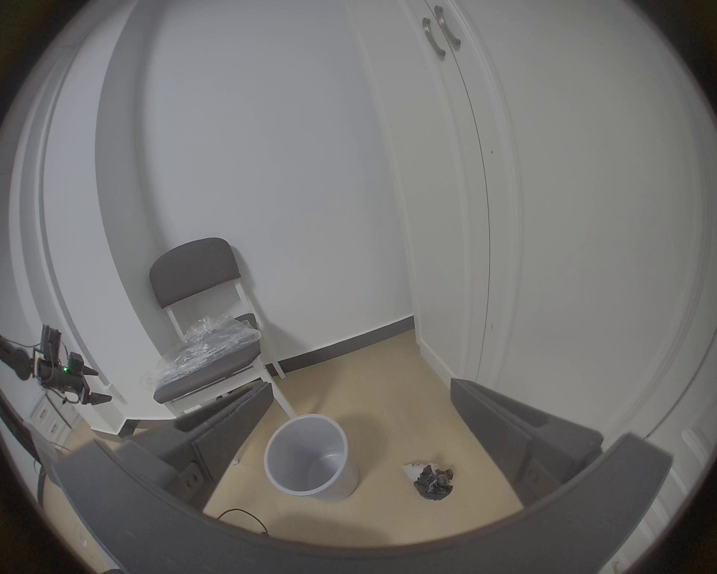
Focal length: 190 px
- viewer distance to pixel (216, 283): 0.68 m
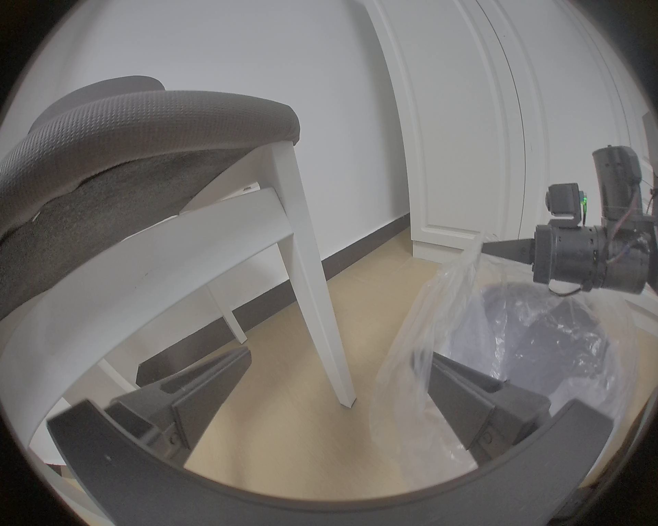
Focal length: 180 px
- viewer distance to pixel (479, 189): 0.42 m
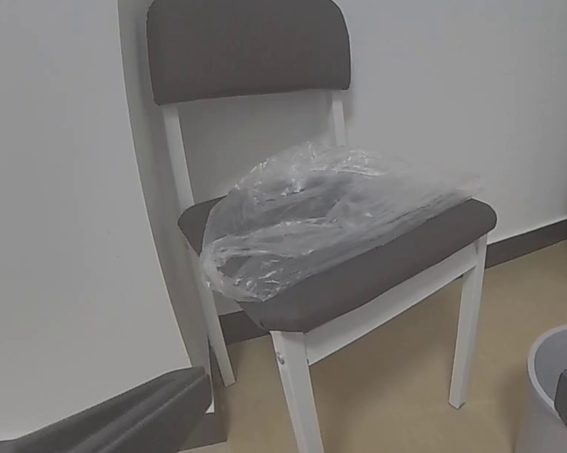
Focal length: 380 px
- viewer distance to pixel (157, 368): 0.63 m
